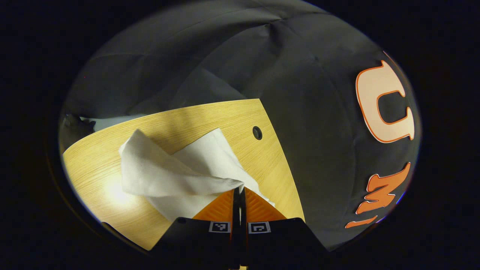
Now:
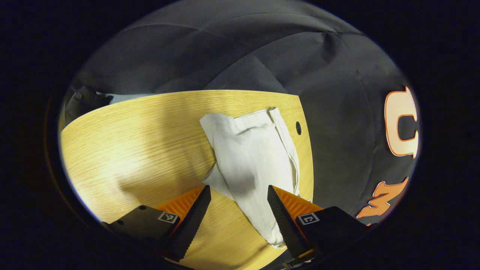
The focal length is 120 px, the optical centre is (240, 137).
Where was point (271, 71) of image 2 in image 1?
[224, 80]
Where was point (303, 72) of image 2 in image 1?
[256, 73]
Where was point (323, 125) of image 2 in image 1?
[288, 123]
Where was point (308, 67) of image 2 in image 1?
[258, 67]
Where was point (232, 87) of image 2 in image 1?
[195, 101]
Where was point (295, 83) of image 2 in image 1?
[252, 85]
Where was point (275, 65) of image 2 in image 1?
[226, 73]
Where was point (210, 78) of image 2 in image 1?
[174, 96]
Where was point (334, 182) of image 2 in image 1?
[316, 180]
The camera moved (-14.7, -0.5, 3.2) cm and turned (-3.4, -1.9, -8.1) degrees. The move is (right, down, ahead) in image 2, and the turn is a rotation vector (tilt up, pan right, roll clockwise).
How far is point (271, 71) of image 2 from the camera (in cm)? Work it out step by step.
Match in image 1: (224, 80)
Lens distortion: too large to triangulate
Depth by eye ≈ 43.8 cm
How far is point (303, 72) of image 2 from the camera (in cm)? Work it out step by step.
Match in image 1: (256, 73)
Lens distortion: too large to triangulate
Depth by eye ≈ 39.2 cm
